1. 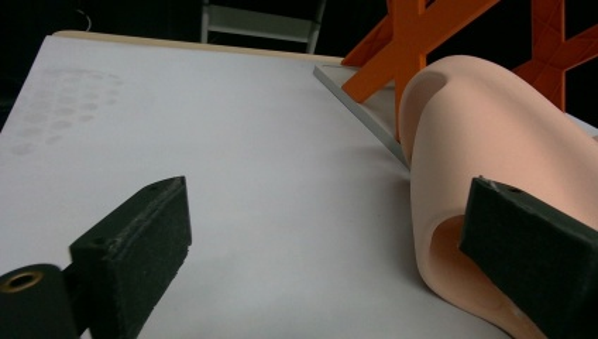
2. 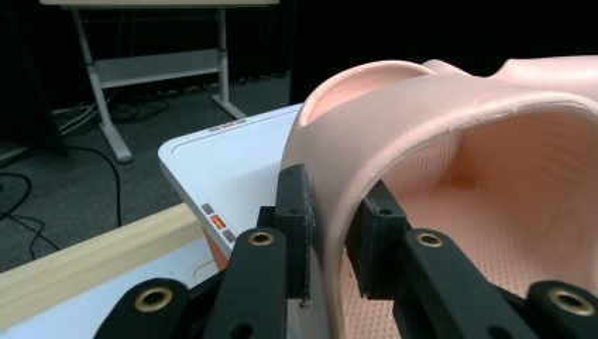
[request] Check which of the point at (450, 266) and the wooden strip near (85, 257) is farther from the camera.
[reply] Of the point at (450, 266) and the wooden strip near (85, 257), the one sitting further away is the wooden strip near (85, 257).
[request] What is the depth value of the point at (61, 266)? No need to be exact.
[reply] The point at (61, 266) is at a depth of 352 mm.
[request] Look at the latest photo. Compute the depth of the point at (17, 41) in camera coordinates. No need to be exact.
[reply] The camera is separated from the point at (17, 41) by 1059 mm.
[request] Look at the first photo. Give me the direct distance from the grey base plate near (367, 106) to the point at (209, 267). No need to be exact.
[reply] A string stretched from the grey base plate near (367, 106) to the point at (209, 267) would measure 249 mm.
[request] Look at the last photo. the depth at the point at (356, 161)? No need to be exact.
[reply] Along the camera's viewing axis, the point at (356, 161) is 84 mm out.
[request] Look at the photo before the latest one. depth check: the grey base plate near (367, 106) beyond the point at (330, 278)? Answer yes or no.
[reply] yes
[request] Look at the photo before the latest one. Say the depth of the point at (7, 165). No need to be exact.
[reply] The point at (7, 165) sits 176 mm from the camera.
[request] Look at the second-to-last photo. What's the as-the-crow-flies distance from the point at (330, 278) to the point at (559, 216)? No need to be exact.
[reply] The distance from the point at (330, 278) to the point at (559, 216) is 116 mm.
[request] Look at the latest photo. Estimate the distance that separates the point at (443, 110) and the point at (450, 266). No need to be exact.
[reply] A straight line from the point at (443, 110) to the point at (450, 266) would be 41 mm long.
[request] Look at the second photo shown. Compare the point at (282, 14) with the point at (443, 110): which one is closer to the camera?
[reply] Looking at the point at (282, 14) and the point at (443, 110), what sits nearer the lens is the point at (443, 110).
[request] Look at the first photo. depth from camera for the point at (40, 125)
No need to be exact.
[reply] The point at (40, 125) has a depth from the camera of 209 mm.
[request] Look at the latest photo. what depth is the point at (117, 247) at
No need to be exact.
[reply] The camera depth at the point at (117, 247) is 383 mm.
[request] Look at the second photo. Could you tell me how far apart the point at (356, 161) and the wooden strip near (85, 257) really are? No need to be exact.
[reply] The distance separating the point at (356, 161) and the wooden strip near (85, 257) is roughly 408 mm.
